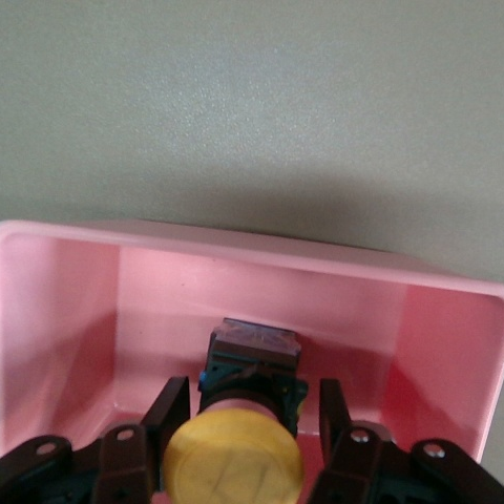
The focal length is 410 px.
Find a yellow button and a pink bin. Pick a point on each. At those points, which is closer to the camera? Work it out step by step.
Yellow button: pixel (231, 456), depth ≈ 10.5 cm
Pink bin: pixel (107, 309), depth ≈ 17.1 cm
Depths: 10.5 < 17.1
Answer: yellow button
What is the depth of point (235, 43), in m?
0.162
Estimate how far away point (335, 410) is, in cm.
13.2
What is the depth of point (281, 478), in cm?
10.5
